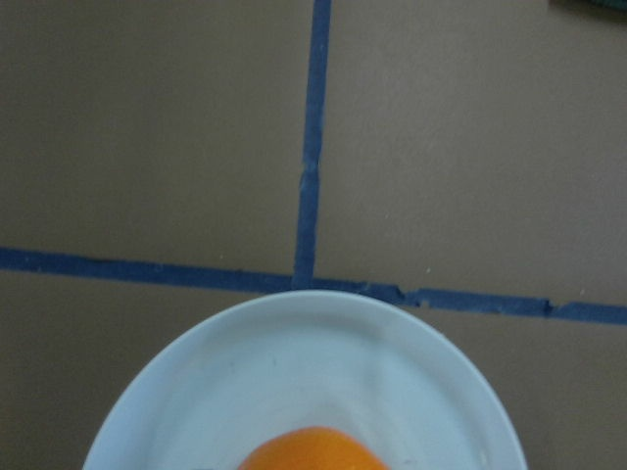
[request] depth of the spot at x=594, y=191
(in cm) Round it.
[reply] 25
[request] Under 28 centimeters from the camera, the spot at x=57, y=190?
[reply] yes
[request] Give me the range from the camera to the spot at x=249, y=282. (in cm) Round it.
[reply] 21
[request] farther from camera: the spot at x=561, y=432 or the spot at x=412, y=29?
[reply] spot at x=412, y=29
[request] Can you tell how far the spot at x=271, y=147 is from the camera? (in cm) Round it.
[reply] 23
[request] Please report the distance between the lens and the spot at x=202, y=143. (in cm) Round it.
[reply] 23
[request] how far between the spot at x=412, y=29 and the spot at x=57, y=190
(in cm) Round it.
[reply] 21
